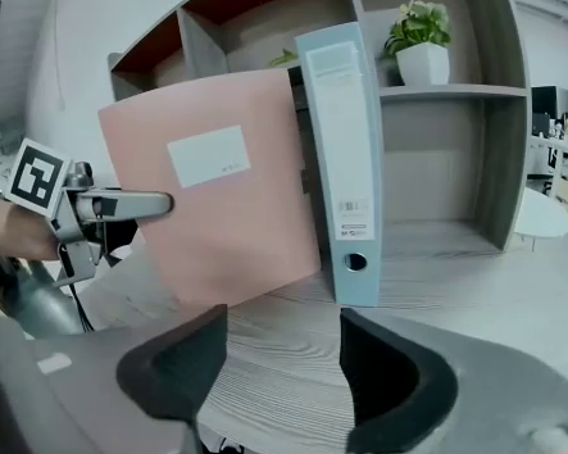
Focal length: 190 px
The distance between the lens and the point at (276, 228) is 0.275 m.
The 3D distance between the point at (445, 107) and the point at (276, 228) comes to 0.409 m.
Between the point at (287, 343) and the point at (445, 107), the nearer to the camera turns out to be the point at (287, 343).
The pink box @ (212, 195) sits 0.223 m from the camera.
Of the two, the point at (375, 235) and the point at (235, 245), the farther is the point at (235, 245).
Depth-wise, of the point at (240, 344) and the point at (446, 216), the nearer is the point at (240, 344).
